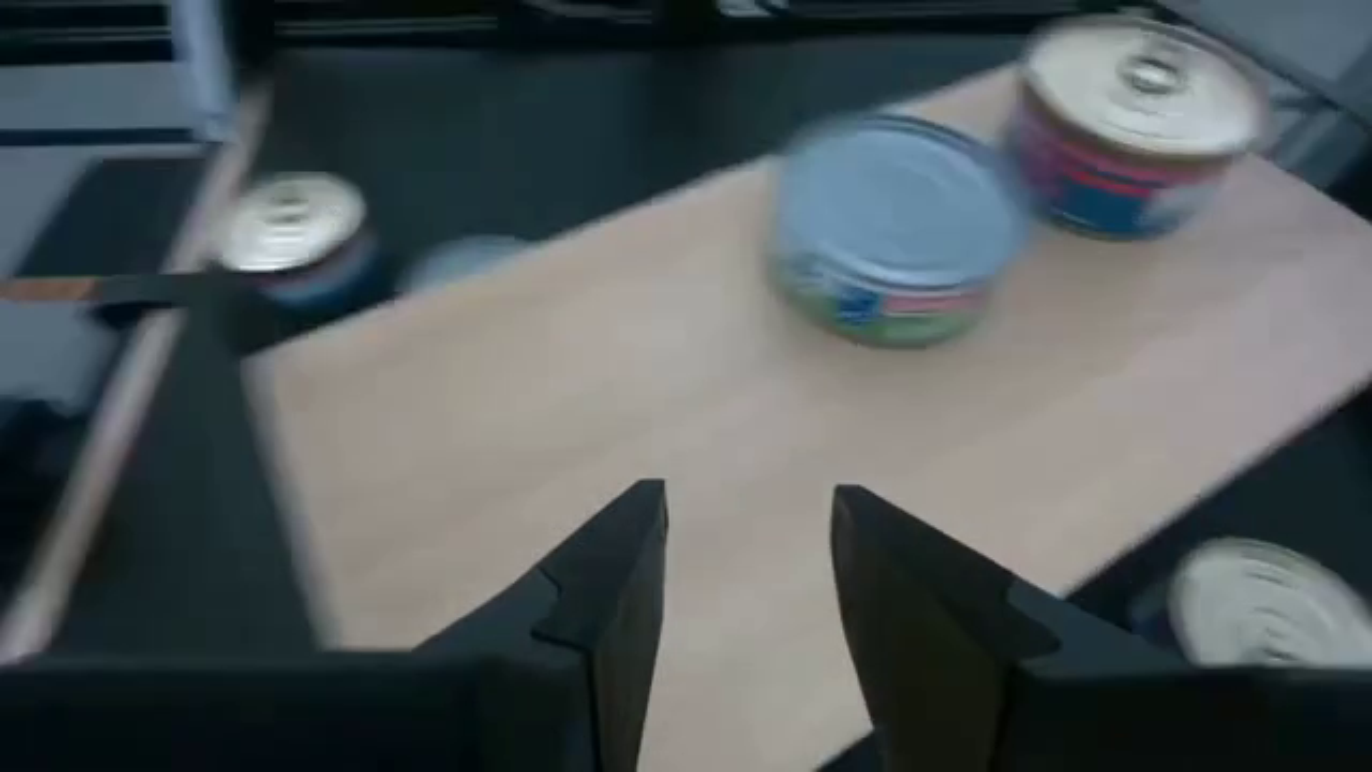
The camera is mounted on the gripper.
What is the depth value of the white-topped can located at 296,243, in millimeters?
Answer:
Approx. 409mm.
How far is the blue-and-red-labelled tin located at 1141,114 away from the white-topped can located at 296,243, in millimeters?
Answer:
Approx. 427mm.
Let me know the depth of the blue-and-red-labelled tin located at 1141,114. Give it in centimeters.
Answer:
Approx. 24.7cm.
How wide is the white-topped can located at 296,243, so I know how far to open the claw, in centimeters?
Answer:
Approx. 8.6cm.
